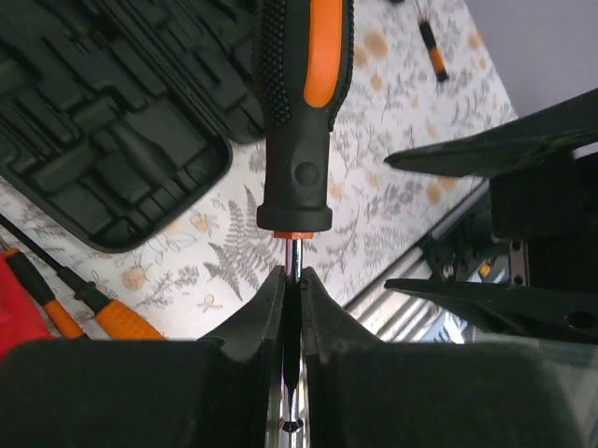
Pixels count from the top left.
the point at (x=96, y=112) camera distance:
28.6 cm.
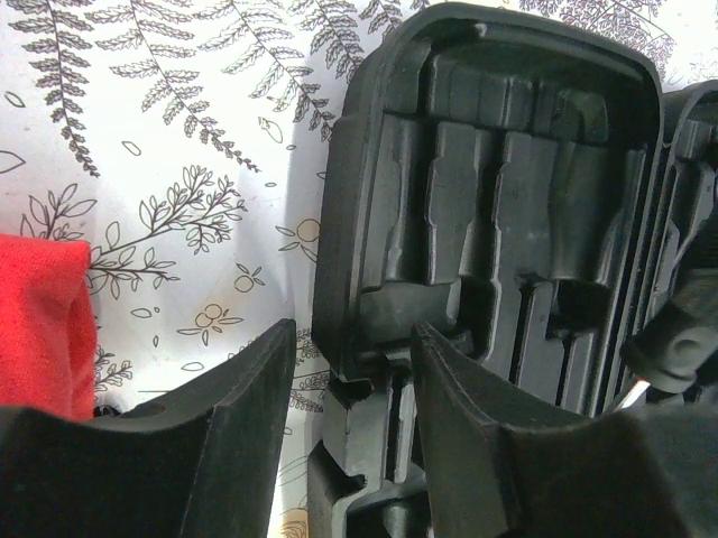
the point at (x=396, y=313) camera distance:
14.1 cm.
